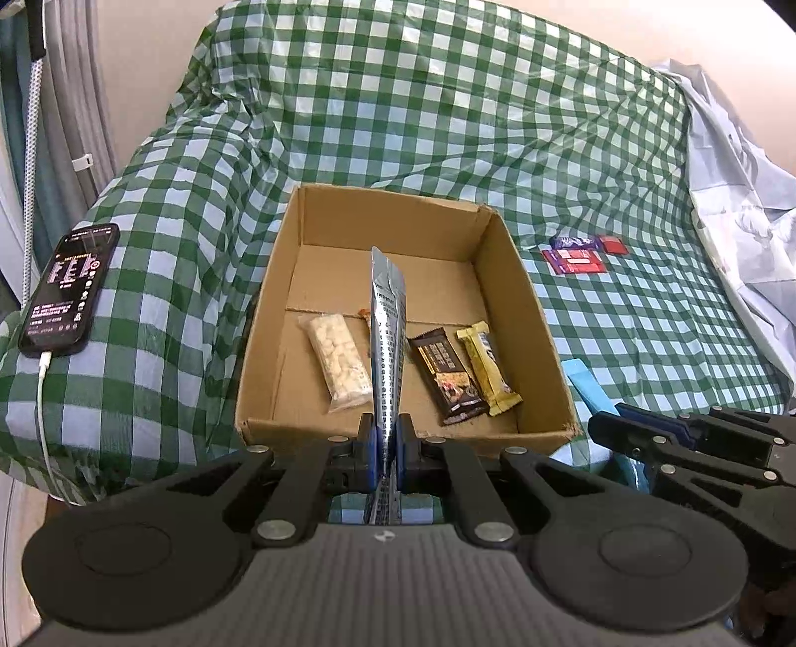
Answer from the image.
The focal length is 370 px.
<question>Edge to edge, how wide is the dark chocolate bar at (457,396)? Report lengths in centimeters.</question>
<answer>It measures about 4.6 cm.</answer>
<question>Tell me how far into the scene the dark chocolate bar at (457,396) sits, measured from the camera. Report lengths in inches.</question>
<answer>It's 15.0 in away.</answer>
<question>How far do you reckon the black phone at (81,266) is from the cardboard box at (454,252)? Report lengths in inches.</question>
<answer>Around 19.1 in, point to point.</answer>
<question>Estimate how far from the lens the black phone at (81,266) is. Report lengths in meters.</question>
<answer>Estimated at 0.254 m.</answer>
